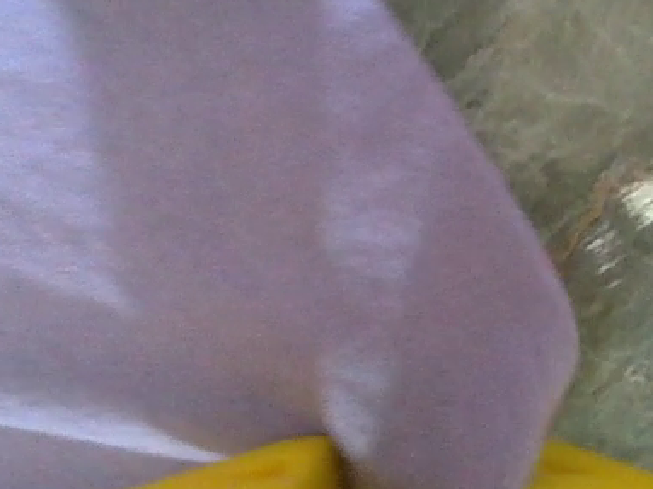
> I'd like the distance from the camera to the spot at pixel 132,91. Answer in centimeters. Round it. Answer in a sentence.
Seen from the camera, the spot at pixel 132,91 lies at a depth of 8 centimeters.
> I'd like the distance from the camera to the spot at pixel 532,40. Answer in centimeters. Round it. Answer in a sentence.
Seen from the camera, the spot at pixel 532,40 lies at a depth of 7 centimeters.
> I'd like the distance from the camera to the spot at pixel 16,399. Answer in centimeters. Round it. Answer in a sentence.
Seen from the camera, the spot at pixel 16,399 lies at a depth of 9 centimeters.
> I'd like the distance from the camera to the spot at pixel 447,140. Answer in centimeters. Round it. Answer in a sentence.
Seen from the camera, the spot at pixel 447,140 lies at a depth of 8 centimeters.
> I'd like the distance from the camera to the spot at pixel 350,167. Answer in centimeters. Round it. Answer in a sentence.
Seen from the camera, the spot at pixel 350,167 lies at a depth of 8 centimeters.
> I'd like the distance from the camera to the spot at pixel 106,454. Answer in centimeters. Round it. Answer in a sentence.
Seen from the camera, the spot at pixel 106,454 lies at a depth of 9 centimeters.
